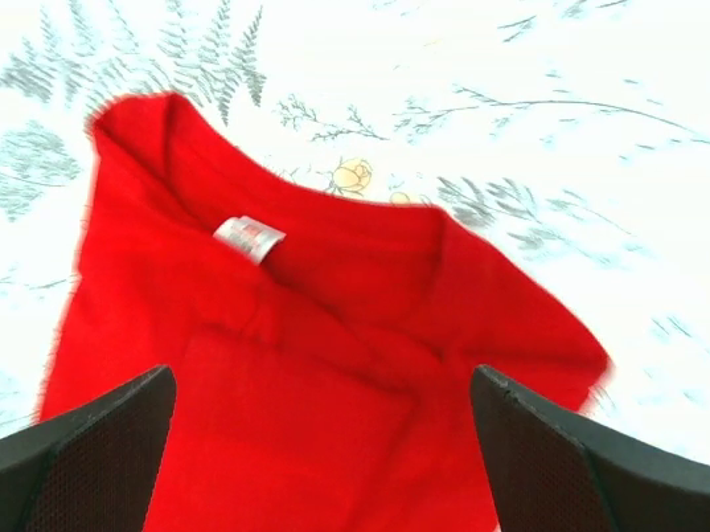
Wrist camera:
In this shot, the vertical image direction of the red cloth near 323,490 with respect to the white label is down.
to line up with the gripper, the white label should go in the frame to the right.
